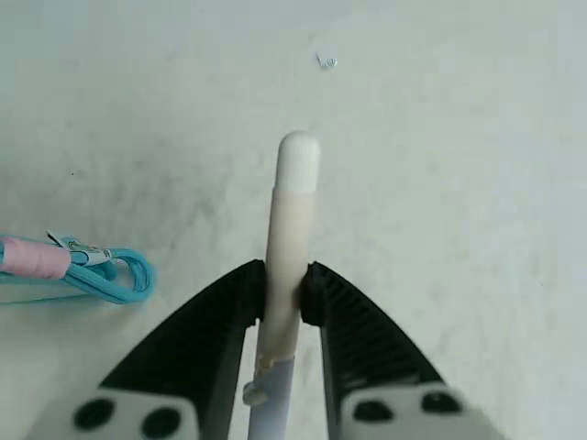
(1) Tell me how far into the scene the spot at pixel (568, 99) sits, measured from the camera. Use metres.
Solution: Roughly 0.291 m.
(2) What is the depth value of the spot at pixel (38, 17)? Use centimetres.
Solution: Roughly 33.8 cm from the viewpoint.
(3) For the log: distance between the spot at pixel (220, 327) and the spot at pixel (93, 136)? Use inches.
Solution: Just about 10.3 in.
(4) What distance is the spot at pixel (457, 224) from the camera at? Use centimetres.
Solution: Close to 28.1 cm.
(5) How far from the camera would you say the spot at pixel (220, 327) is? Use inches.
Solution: I'd say 4.1 in.
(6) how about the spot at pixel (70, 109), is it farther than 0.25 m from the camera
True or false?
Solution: true
